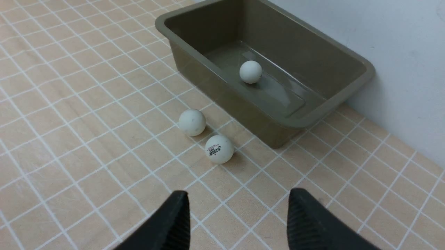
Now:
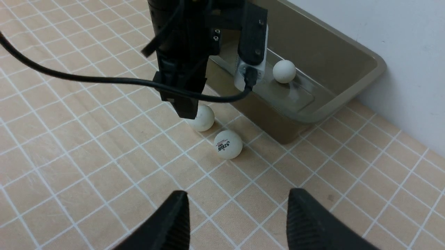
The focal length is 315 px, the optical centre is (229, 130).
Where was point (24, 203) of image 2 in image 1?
[12, 210]
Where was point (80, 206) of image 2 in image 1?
[70, 212]
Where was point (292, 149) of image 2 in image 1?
[282, 153]
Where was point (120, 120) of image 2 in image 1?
[111, 125]
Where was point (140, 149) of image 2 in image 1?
[131, 155]
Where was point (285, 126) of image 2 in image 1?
[276, 131]
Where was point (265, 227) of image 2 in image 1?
[255, 231]
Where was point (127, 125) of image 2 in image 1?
[118, 131]
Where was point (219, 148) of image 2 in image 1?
[211, 153]
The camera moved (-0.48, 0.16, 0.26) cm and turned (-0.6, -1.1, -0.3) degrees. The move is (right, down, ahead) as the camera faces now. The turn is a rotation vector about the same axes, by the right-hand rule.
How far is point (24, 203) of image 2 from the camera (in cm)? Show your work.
Match in image 1: (12, 210)
Lens distortion: small
Corrected for the turn = (12, 210) rotated by (0.6, 1.1, 0.3) degrees = (21, 204)
Disparity in x = 21 - 24 = -3 px, too small to triangulate
Depth ≈ 37.2 cm
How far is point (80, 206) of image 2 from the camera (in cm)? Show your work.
Match in image 1: (70, 212)
Lens distortion: small
Corrected for the turn = (70, 212) rotated by (0.6, 1.1, 0.3) degrees = (78, 207)
Disparity in x = 78 - 80 = -2 px, too small to triangulate
Depth ≈ 37.7 cm
